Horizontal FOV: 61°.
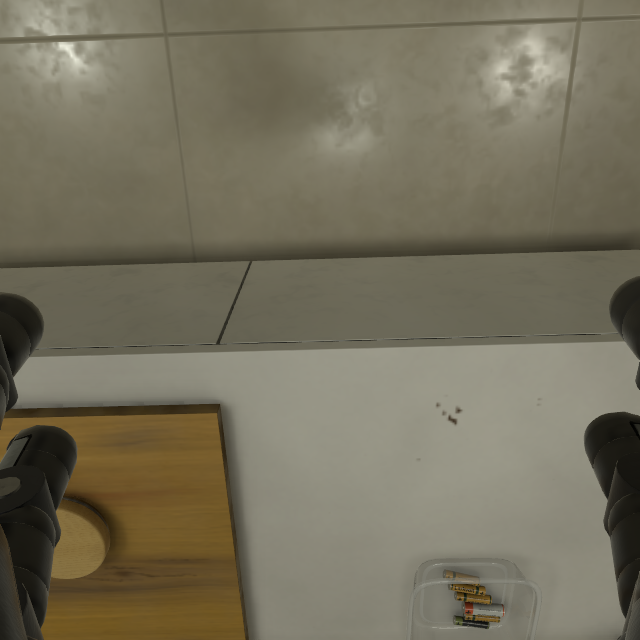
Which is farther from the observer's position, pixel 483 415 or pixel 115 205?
pixel 115 205

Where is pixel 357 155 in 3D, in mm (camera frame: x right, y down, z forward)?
(59, -260, 864)

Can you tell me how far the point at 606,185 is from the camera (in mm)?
880

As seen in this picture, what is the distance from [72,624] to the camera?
2.167 feet

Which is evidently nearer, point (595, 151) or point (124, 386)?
point (124, 386)

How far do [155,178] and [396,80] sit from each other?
1.334 ft

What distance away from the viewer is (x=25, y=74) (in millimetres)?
820

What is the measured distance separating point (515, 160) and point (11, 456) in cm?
87.7

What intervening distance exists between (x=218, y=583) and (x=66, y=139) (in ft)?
2.261

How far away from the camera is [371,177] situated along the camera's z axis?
87.7 cm

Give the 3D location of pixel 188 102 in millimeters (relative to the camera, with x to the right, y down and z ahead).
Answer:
(-201, -332, 834)

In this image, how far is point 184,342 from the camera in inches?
21.91

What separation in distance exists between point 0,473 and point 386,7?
0.834 metres

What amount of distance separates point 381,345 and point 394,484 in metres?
0.168

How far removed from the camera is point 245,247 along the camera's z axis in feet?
3.033

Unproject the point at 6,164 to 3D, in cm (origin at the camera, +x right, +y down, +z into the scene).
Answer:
(-50.1, -24.8, 87.2)

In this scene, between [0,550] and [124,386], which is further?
[124,386]

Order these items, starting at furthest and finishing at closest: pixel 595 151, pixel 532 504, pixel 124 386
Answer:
pixel 595 151
pixel 532 504
pixel 124 386

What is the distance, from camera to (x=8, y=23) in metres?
0.793

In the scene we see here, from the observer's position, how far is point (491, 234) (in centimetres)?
91.3

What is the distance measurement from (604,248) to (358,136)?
1.499 ft

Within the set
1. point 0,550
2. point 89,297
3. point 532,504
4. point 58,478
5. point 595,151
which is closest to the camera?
point 0,550

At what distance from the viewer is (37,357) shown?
21.14 inches
